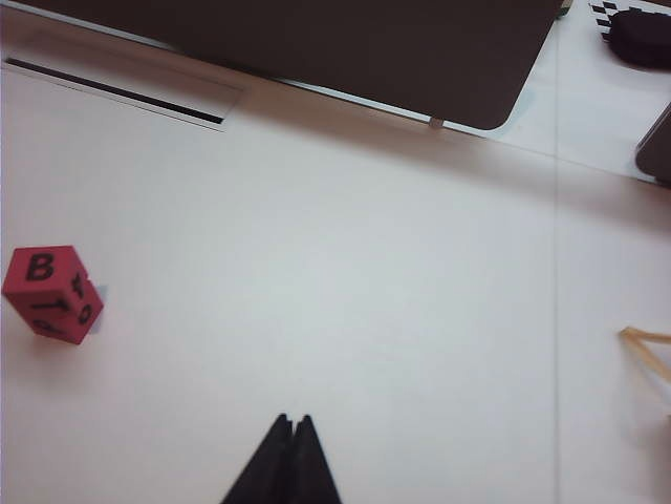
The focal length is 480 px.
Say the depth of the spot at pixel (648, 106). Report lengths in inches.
36.2 inches
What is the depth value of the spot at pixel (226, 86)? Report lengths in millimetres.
794 millimetres
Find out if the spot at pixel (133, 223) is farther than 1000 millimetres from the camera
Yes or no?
no
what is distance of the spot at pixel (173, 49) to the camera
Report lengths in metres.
0.836 metres
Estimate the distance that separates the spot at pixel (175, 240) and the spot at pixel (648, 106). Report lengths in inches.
35.4 inches
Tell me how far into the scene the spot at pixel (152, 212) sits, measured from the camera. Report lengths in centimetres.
62.0 centimetres
